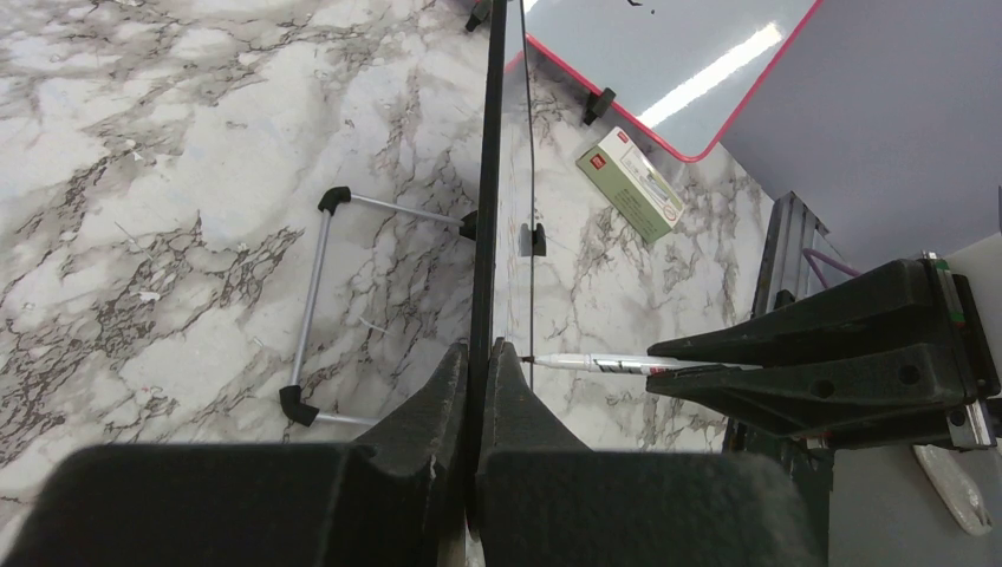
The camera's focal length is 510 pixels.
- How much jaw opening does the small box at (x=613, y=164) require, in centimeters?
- 5.3 centimeters, roughly.
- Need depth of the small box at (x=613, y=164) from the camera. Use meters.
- I'd estimate 0.488 meters.
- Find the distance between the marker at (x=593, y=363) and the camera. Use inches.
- It's about 10.4 inches away.
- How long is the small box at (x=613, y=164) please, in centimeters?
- It's 10.7 centimeters long.
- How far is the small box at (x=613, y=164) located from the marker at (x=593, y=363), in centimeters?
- The distance is about 27.9 centimeters.
